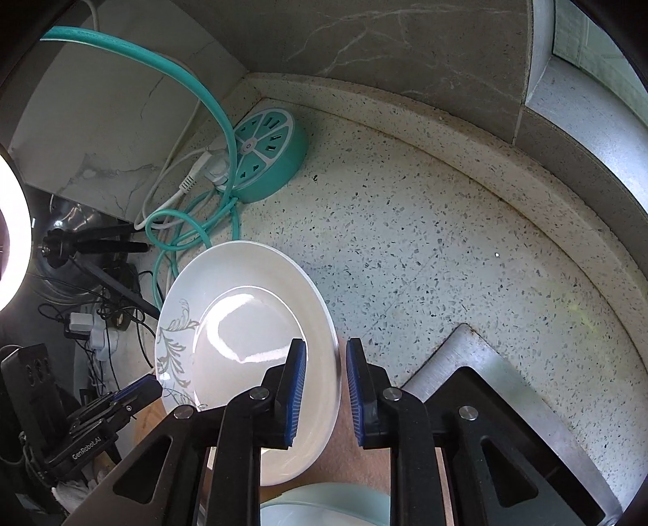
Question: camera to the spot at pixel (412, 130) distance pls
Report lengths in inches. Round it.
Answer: About 7 inches.

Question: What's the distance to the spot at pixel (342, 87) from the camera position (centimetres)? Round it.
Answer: About 18 centimetres.

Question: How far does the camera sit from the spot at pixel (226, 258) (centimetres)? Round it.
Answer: About 18 centimetres.

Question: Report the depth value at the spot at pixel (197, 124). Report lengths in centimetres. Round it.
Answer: About 27 centimetres.

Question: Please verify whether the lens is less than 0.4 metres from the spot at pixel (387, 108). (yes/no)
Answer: Yes.

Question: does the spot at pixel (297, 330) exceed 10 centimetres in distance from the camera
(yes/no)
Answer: Yes.

